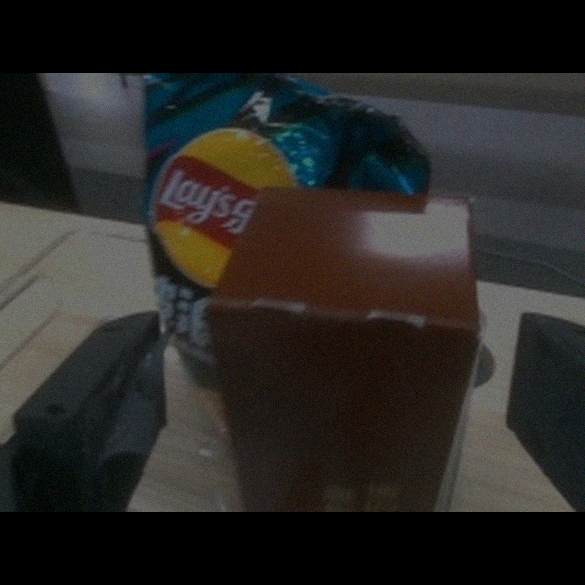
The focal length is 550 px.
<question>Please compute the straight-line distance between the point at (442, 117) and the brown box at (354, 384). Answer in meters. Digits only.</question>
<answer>2.140</answer>
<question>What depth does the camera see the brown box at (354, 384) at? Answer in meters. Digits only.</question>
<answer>0.109</answer>
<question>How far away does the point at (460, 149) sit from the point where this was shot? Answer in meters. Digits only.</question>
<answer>1.875</answer>
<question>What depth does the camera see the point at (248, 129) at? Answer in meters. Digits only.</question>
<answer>0.193</answer>
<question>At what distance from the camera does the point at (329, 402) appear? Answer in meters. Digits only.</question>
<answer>0.114</answer>
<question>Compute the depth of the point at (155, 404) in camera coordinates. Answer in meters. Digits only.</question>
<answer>0.090</answer>
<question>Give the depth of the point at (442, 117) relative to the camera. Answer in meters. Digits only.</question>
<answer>2.066</answer>
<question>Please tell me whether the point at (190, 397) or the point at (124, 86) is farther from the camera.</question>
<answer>point at (124, 86)</answer>
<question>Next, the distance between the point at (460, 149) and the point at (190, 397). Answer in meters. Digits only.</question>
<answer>1.751</answer>
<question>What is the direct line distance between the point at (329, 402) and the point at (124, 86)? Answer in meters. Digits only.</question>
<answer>2.581</answer>
